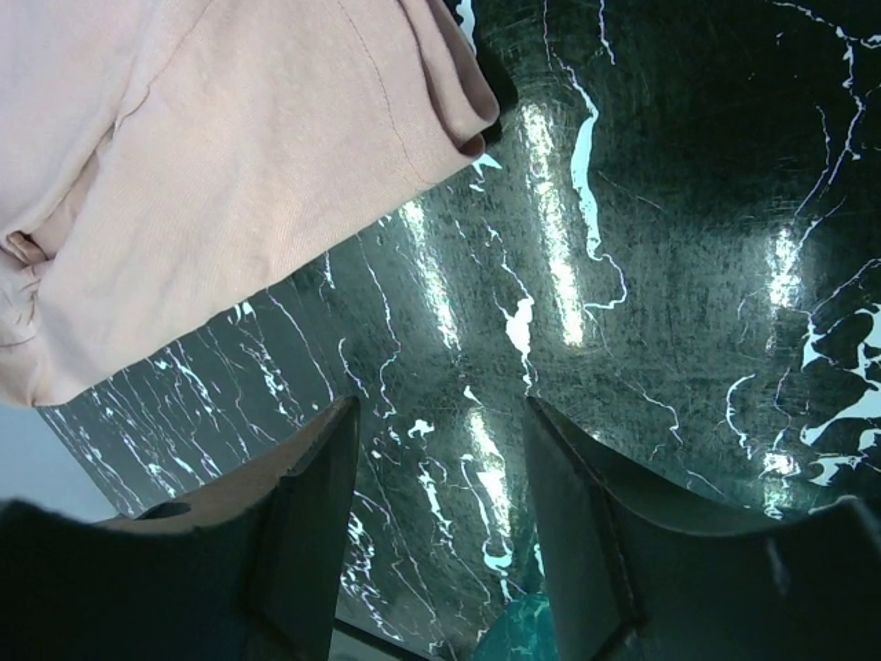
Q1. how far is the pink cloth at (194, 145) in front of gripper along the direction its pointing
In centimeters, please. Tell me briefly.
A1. 14.1 centimetres more.

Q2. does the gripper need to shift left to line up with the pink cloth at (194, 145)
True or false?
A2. True

